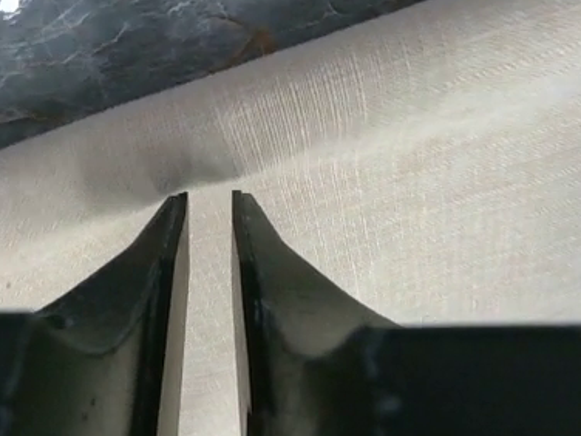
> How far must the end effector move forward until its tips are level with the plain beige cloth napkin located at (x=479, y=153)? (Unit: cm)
2.6 cm
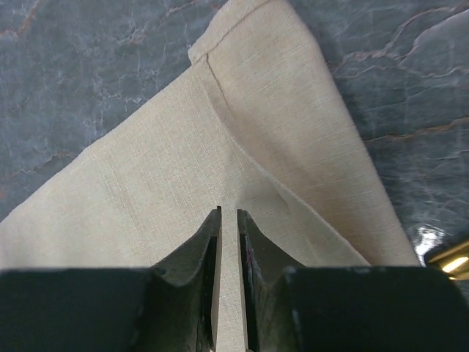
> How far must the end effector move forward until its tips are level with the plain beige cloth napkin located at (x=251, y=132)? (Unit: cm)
4.1 cm
